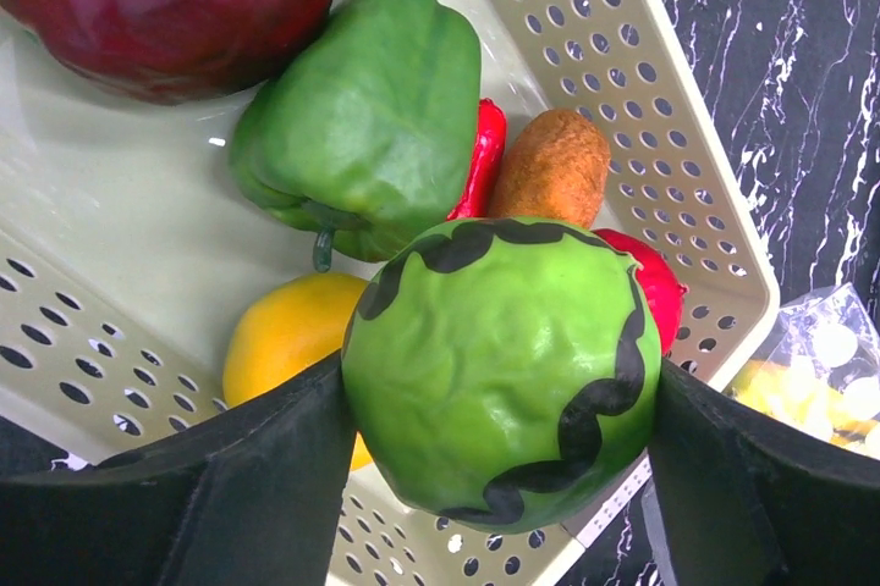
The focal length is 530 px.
With focus locked on the green pepper at (368, 122), does the round green fruit at (489, 307) sit in front of the focus or behind the focus?
in front of the focus
If air were blown at the basket at (685, 160) from the photo's middle outward, which way would the basket at (685, 160) be pushed, right or left?
right
